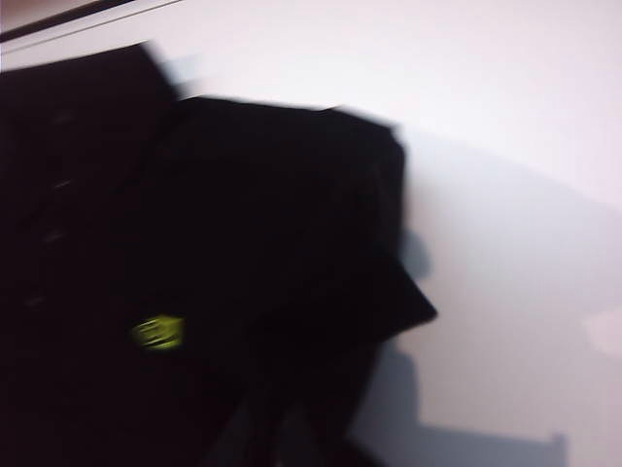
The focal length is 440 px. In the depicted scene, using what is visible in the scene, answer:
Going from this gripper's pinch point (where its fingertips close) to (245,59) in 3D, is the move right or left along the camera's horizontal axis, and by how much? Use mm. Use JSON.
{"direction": "left", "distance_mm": 41}

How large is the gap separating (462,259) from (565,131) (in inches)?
3.09

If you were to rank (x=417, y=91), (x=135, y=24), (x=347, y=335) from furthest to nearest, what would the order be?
(x=135, y=24) → (x=417, y=91) → (x=347, y=335)

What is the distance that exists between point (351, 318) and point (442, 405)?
5.9cm

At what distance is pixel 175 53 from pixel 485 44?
0.733 ft

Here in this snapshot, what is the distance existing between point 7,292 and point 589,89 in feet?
1.185

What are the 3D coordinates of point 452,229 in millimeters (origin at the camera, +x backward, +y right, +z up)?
(-221, 68, 1)

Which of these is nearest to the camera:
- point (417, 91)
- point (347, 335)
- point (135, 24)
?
point (347, 335)

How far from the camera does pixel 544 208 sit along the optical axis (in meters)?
0.208

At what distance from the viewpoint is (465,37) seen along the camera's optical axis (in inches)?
9.78

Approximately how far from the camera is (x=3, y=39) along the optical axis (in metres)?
0.444

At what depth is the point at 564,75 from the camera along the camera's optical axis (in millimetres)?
222

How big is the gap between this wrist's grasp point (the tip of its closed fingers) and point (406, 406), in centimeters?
12.9

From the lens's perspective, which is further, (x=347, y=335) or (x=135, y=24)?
(x=135, y=24)

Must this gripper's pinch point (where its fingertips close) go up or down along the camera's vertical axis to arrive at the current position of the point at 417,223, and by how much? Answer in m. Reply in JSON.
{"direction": "up", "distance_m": 0.042}

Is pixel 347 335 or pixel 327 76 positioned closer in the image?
pixel 347 335

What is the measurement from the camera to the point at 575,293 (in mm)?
193

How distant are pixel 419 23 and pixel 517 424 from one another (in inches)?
8.62

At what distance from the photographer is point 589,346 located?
0.186 metres

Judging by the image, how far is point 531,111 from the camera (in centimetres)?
22.3

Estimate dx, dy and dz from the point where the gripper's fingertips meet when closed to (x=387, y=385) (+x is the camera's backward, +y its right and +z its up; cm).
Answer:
(-11.6, 4.3, -3.6)

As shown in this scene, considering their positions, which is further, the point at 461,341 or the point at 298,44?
the point at 298,44

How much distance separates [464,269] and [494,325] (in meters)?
0.029

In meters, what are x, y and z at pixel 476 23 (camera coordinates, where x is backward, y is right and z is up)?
(-0.248, 0.089, 0.116)

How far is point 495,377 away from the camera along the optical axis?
19.6 cm

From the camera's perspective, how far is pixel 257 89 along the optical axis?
11.67 inches

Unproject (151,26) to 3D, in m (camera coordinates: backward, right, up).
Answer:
(-0.358, -0.133, 0.165)
